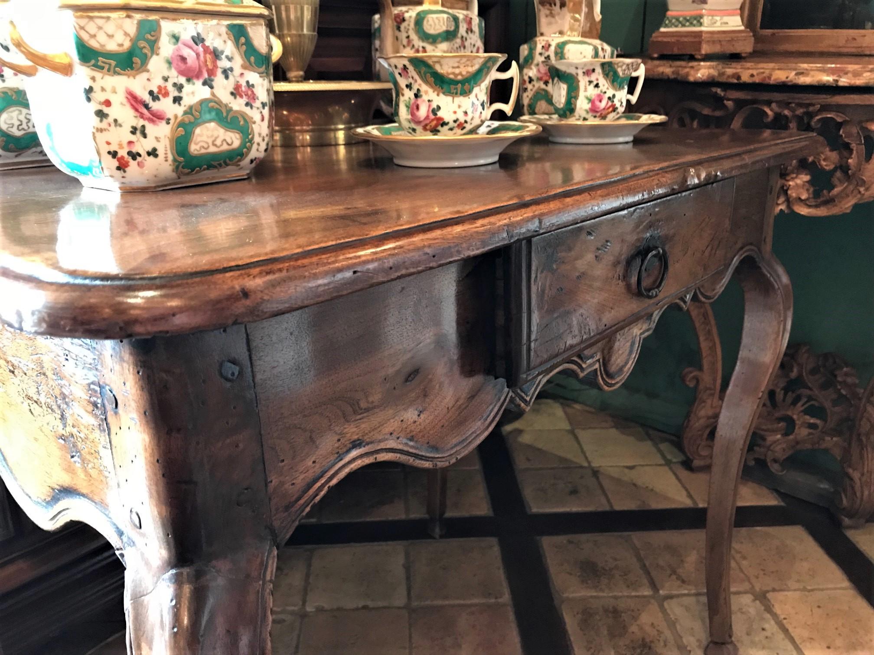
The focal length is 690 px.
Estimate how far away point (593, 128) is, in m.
0.73
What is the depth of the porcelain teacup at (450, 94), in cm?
58.9
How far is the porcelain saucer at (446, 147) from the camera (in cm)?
58.6
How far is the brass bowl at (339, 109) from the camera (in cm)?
78.7
